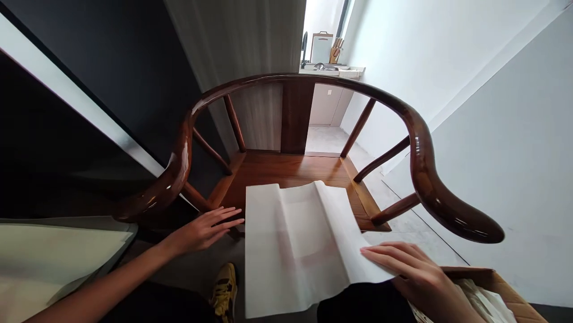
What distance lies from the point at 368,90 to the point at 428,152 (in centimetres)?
31.9

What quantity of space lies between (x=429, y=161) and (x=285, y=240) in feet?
1.303

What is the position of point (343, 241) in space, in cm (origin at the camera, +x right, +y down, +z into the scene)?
(12.0, 20.6, 27.9)

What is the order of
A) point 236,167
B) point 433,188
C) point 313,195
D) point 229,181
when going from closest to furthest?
point 433,188 < point 313,195 < point 229,181 < point 236,167

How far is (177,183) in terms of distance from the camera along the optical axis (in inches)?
10.83

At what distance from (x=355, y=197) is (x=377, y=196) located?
2.979ft

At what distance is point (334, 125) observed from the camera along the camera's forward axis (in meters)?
2.194

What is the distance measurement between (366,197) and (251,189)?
0.408m

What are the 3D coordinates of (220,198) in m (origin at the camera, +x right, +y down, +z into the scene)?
(-0.215, 0.168, 0.492)

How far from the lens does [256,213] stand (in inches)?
15.67

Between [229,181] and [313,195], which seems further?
[229,181]

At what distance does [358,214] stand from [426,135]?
340 mm

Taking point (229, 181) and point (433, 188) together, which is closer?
point (433, 188)

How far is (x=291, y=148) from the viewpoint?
704mm

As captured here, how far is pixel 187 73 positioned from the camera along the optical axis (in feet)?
1.527

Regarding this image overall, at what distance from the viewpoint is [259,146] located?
32.70 inches

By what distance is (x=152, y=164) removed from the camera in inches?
14.44

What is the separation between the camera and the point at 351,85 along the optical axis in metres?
0.489

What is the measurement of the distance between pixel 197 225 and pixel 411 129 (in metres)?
0.620

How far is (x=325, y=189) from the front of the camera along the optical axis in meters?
0.485

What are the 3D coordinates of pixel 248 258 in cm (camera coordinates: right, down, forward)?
(-7.8, 29.3, 32.5)

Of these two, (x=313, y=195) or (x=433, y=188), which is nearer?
(x=433, y=188)

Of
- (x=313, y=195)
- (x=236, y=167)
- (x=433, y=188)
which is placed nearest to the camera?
(x=433, y=188)
